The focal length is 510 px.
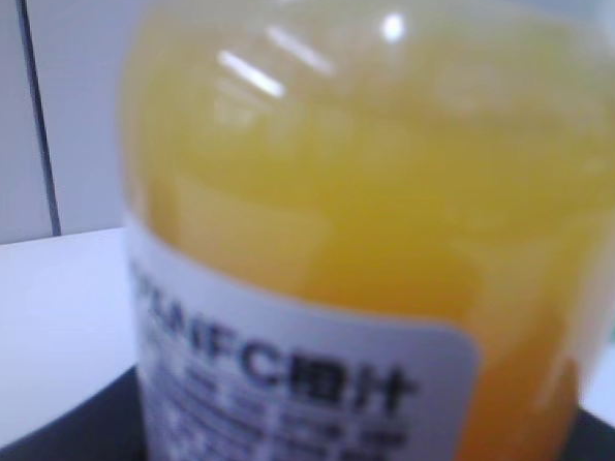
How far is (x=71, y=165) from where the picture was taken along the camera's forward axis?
24.2cm

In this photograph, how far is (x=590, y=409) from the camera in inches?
6.74

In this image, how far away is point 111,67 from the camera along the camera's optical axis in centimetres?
22.7

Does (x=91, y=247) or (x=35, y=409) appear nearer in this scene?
(x=35, y=409)

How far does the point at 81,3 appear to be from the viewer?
0.684ft

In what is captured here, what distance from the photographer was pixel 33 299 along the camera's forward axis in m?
0.194

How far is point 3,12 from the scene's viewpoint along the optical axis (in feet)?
0.659

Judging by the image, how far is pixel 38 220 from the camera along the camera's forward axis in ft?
0.805

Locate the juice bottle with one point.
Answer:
(365, 238)

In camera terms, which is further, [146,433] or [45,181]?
[45,181]

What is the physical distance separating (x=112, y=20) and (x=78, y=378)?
146mm

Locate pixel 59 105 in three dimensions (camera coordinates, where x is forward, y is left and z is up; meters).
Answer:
(0.226, 0.110, 0.055)

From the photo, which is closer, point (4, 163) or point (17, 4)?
point (17, 4)

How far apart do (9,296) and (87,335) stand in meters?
0.039

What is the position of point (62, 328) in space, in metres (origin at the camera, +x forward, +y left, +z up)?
(0.182, 0.086, -0.034)

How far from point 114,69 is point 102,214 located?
0.239ft

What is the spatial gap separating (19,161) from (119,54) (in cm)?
6.6

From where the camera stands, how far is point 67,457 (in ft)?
0.213
